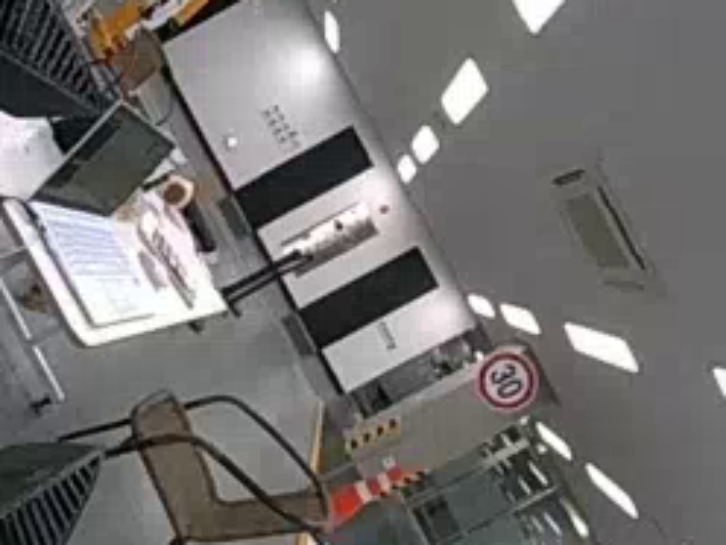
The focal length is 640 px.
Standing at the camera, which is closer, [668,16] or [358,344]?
[668,16]

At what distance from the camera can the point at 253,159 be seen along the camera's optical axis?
28.598ft

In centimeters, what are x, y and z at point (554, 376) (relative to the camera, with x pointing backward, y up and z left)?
(-724.7, -116.8, -213.7)

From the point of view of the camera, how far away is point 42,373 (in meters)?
2.10

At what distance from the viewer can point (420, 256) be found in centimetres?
953.8

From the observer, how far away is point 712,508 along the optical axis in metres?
4.92

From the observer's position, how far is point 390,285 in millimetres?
9534

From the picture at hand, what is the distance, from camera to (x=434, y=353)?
978.5 cm

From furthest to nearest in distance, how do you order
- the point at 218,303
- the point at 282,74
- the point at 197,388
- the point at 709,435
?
the point at 282,74 > the point at 709,435 > the point at 197,388 > the point at 218,303

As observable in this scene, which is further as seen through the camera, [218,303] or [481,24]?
[481,24]

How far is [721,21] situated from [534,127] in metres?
2.09

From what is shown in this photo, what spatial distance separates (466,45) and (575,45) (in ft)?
4.92

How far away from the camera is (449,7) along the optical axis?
15.679ft

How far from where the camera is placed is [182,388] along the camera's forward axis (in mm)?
3649

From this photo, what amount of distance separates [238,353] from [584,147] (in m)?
3.32

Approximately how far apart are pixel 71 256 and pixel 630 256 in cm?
356.6

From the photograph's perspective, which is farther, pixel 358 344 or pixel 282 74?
pixel 358 344

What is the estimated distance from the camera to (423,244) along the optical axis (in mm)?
9508

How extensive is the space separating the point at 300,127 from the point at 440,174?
7.679 feet

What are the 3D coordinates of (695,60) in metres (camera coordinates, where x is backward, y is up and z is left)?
(-2.660, 0.868, -1.352)

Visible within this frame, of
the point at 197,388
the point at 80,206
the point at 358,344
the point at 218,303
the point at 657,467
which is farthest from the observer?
the point at 358,344

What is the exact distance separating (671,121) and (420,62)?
134.94 inches

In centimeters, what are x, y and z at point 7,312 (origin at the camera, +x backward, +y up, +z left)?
(-212.7, -13.7, 123.3)
